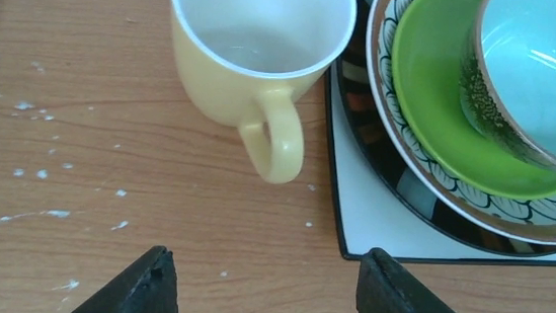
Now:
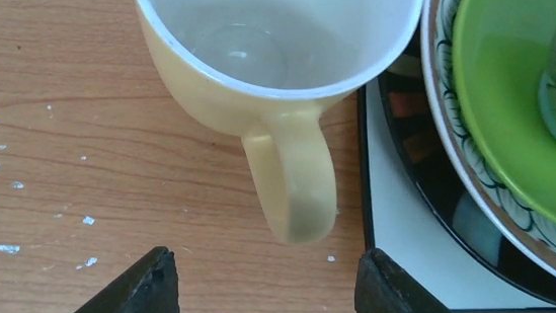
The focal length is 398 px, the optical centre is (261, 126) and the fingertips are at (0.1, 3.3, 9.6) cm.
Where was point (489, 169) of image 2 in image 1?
[423, 149]
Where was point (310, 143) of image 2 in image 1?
[286, 110]
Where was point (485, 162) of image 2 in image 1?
[420, 144]
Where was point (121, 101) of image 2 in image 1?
[145, 104]
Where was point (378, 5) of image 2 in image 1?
[330, 26]
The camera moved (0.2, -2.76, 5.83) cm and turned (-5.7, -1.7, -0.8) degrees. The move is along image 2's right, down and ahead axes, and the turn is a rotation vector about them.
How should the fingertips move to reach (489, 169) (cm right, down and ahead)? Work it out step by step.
Match in image 1: (423, 149)
Lens distortion: small
Corrected for the turn = (423, 149) rotated by (5.7, 1.7, 0.8) degrees = (437, 112)
Disparity in y = 112 - 169 = -57 px
Pixels from centre = 112 - 126 = -14 px
Depth = (focal length * move down - pixels from centre * move ahead) / disparity = (398 * (-2.76) - (-14) * 5.83) / (-57) = (-1098.48 - (-81.62)) / (-57) = -1016.86 / (-57) = 17.8 cm
Right of the camera ≈ 10.3 cm
Down from the camera ≈ 2.0 cm
From the fingertips = (right, down, depth) - fingertips = (10.3, 2.0, 17.8) - (0.1, 3.3, 9.6) = (10.2, -1.3, 8.2) cm
Would closing now pinch that exact spot? no
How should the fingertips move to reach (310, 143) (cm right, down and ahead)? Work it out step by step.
Match in image 1: (286, 110)
Lens distortion: small
Corrected for the turn = (286, 110) rotated by (5.7, 1.7, 0.8) degrees = (299, 70)
Disparity in y = 70 - 143 = -73 px
Pixels from centre = 70 - 126 = -56 px
Depth = (focal length * move down - pixels from centre * move ahead) / disparity = (398 * (-2.76) - (-56) * 5.83) / (-73) = (-1098.48 - (-326.48)) / (-73) = -772 / (-73) = 10.6 cm
Right of the camera = (x - centre x) * depth / focal length = (310 - 261) * 10.6 / 398 = 1.3 cm
Down from the camera = (y - centre y) * depth / focal length = (143 - 126) * 10.6 / 398 = 0.5 cm
From the fingertips = (right, down, depth) - fingertips = (1.3, 0.5, 10.6) - (0.1, 3.3, 9.6) = (1.2, -2.8, 1.0) cm
Would closing now pinch that exact spot? no
